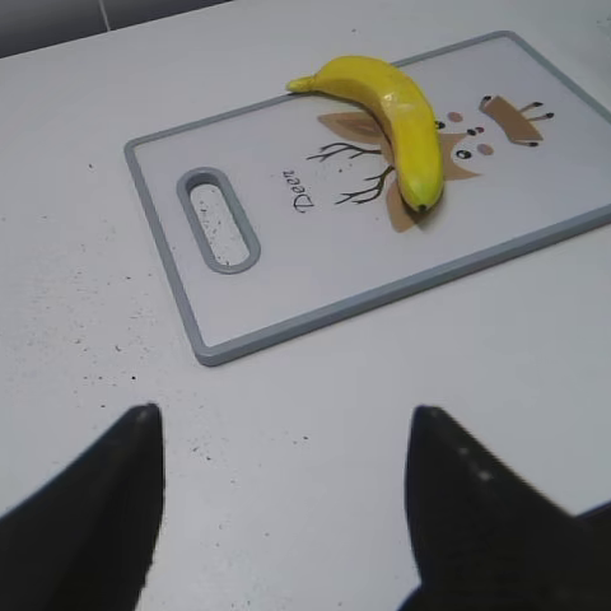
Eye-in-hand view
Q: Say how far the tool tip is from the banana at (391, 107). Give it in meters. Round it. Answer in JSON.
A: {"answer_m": 0.38}
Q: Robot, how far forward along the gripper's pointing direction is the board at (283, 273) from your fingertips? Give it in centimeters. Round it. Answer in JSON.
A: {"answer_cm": 29}
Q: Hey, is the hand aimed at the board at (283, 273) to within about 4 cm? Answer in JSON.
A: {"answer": false}
